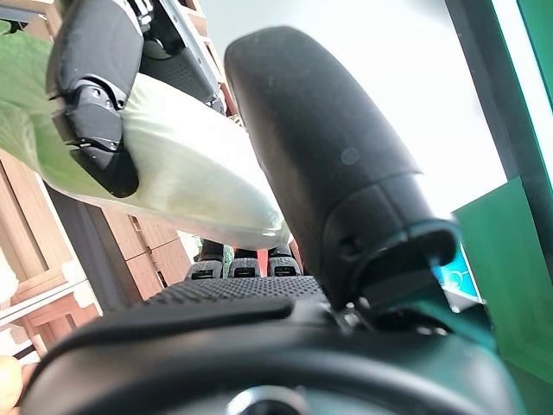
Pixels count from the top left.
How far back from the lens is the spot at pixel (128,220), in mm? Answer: 437
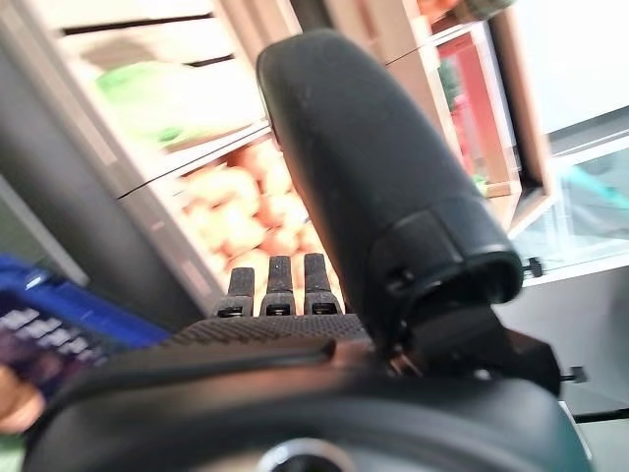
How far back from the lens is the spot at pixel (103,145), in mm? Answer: 167
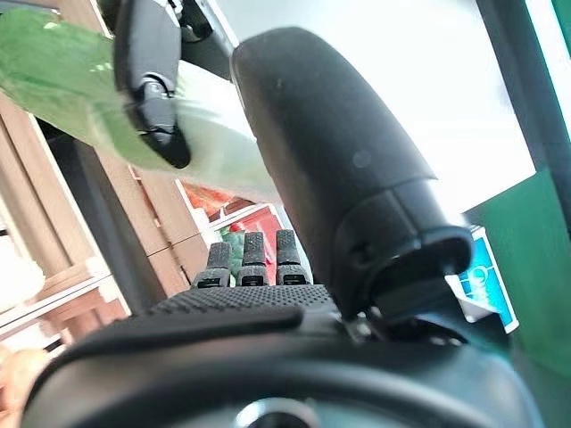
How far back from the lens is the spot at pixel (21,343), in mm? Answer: 403
